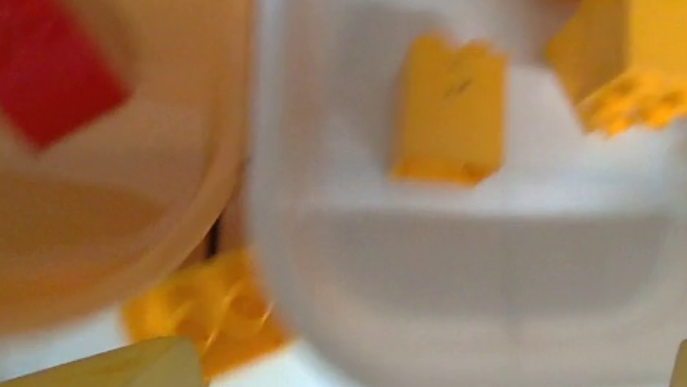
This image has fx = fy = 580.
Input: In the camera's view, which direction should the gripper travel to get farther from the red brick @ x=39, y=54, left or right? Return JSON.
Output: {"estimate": "right"}
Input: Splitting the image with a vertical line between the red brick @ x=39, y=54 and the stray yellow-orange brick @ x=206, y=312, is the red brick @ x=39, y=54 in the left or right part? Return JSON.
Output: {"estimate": "left"}
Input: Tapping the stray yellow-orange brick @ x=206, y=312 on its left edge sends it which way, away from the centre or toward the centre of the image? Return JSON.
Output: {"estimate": "toward the centre"}
